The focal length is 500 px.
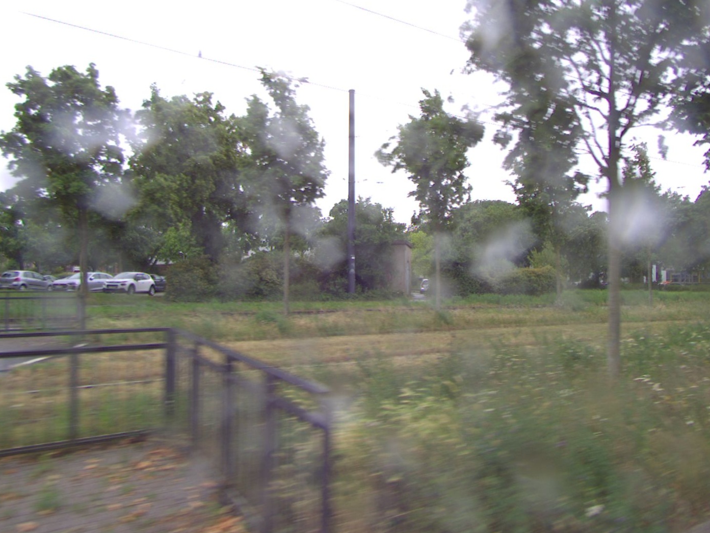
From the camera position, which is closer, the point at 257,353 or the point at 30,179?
the point at 257,353

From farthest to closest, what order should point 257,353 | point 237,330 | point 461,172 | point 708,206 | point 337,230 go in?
point 708,206
point 337,230
point 461,172
point 237,330
point 257,353

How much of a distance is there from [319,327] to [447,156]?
7.30 m

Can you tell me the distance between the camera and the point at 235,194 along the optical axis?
24.3 meters

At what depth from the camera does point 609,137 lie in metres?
5.47

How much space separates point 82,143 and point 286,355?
1888cm

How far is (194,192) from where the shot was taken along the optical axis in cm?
2328

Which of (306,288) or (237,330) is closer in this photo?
(237,330)

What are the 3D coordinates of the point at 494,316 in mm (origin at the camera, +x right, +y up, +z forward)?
(4355, -1506, 15772)

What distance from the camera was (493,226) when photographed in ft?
182

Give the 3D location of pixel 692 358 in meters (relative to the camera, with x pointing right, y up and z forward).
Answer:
(4.34, -1.13, 6.51)

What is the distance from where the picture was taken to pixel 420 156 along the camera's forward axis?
5962mm

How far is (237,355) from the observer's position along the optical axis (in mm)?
8320

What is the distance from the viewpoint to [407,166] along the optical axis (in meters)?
6.11

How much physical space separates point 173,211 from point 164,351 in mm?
14405

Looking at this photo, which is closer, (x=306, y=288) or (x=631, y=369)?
(x=631, y=369)

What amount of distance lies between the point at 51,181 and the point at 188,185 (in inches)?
254

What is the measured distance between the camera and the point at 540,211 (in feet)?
61.3

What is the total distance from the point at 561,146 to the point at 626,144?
2.06ft

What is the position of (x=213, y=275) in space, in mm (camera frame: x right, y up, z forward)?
(-6892, -435, 24255)

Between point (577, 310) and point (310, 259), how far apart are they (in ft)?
48.5

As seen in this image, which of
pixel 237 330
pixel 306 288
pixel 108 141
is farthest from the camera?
pixel 306 288

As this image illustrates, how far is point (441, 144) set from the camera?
18.9ft
